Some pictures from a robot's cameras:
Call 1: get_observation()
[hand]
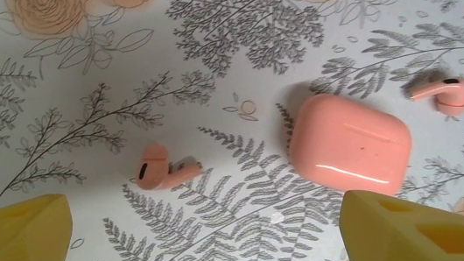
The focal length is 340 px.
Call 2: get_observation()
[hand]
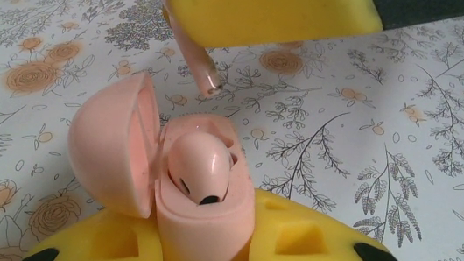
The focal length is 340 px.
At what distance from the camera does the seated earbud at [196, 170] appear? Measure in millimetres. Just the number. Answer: 65
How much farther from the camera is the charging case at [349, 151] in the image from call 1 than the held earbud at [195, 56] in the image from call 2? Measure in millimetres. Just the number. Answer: 77
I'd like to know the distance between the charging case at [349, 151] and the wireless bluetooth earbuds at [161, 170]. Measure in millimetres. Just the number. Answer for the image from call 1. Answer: 90
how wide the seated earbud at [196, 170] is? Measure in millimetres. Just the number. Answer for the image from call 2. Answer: 13
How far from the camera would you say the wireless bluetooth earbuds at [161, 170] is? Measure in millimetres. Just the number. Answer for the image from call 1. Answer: 163
